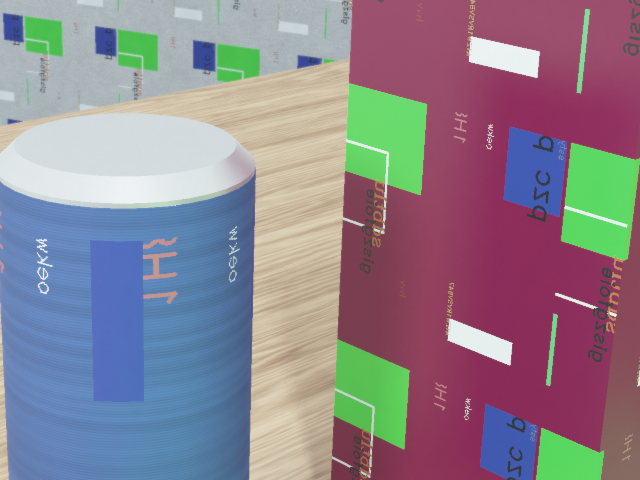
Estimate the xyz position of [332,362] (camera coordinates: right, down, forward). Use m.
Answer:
(0.005, 0.044, 0.500)

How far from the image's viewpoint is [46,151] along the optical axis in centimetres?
27.5

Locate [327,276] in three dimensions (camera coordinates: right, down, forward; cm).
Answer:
(0.3, 1.5, 57.7)

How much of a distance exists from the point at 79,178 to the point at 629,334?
130mm

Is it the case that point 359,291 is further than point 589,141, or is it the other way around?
point 359,291

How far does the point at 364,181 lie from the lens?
350 mm

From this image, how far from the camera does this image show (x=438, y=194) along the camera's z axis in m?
0.33

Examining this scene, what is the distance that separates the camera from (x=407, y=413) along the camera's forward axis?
0.36m

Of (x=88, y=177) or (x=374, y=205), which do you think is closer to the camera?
(x=88, y=177)

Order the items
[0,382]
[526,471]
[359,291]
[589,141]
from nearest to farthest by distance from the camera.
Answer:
[589,141]
[526,471]
[359,291]
[0,382]

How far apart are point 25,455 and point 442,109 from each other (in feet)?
0.41

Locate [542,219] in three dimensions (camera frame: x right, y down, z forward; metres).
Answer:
(0.050, -0.005, 0.313)

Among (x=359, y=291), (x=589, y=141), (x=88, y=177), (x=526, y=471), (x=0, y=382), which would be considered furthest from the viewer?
(x=0, y=382)

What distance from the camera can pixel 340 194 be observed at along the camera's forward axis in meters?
0.68

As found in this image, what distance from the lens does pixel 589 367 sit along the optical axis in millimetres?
314

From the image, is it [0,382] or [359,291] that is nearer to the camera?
[359,291]

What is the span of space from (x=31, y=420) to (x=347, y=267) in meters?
0.11

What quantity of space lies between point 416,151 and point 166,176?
8.9 cm

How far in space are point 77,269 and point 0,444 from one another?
0.615 ft

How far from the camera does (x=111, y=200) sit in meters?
0.26

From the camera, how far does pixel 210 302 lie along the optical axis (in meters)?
0.28

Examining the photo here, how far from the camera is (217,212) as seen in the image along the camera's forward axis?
0.886ft

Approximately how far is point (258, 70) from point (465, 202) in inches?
103.64
